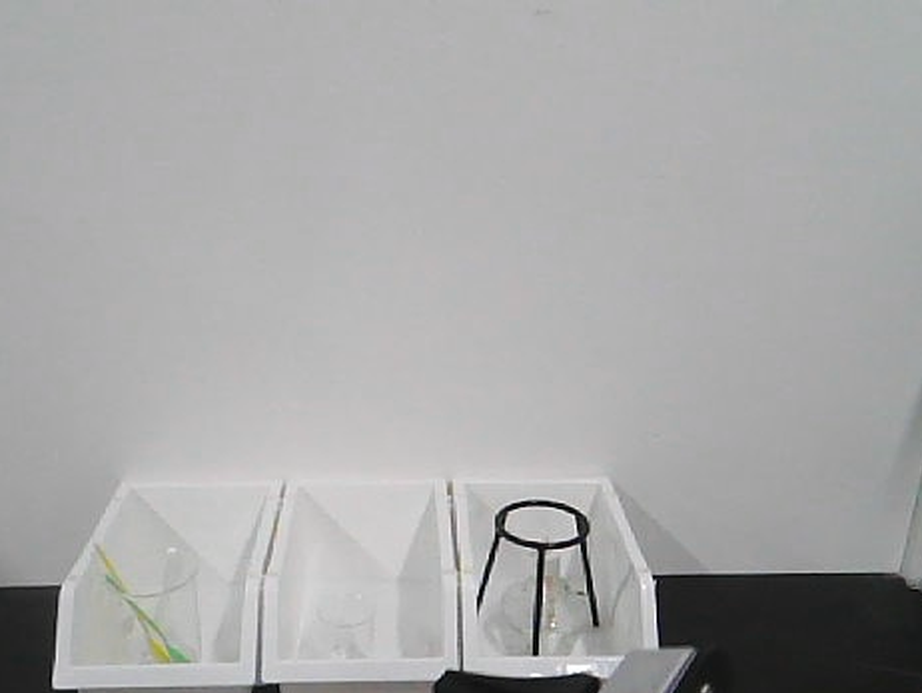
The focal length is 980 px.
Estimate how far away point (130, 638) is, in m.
0.858
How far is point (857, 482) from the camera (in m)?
0.974
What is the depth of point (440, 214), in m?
0.849
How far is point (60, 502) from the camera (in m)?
0.955
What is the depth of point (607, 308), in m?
0.885
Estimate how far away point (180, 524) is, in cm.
94.8
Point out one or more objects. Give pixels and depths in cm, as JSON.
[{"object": "black wire tripod stand", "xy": [543, 526], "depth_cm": 95.7}, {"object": "small clear glass beaker", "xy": [352, 616], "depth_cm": 92.0}, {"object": "large clear glass beaker", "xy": [160, 594], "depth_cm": 96.0}, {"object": "clear glassware under tripod", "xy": [505, 618], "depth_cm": 91.9}, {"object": "yellow green stirring rod", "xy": [164, 648], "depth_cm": 86.1}]
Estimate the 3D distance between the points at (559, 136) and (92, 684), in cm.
58.5
